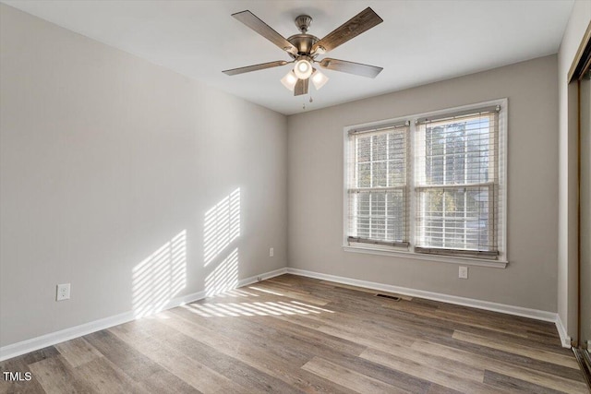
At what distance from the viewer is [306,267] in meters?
4.69

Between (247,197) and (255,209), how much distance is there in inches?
9.4

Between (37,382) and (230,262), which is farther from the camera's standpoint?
(230,262)

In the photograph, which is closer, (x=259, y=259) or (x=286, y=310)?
(x=286, y=310)

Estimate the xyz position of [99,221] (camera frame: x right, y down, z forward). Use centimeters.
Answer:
(-175, 22, 272)

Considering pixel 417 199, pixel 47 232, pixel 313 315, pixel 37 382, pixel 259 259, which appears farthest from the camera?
pixel 259 259

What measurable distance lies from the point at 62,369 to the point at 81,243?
972 millimetres

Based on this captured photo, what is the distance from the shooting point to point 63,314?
2494mm

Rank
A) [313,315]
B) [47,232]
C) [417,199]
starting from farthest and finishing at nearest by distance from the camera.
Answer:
1. [417,199]
2. [313,315]
3. [47,232]

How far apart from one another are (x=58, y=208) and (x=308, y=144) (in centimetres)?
320

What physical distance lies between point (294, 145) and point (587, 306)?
3.77 metres

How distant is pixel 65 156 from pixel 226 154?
69.7 inches

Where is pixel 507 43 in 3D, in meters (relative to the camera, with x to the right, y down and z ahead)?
(1.89, -1.37, 2.73)

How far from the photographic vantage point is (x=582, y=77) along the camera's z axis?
7.41 ft

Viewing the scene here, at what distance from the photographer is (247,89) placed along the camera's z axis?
12.5 feet

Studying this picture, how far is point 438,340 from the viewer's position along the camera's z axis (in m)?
2.51

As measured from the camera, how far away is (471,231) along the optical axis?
3.33 m

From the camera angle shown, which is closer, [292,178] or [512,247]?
[512,247]

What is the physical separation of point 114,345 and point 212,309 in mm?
998

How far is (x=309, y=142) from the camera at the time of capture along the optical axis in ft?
15.4

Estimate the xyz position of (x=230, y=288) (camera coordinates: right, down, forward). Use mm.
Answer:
(-848, 1191, 3979)

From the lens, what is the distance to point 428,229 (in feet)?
11.9

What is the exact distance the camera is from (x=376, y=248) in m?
4.02
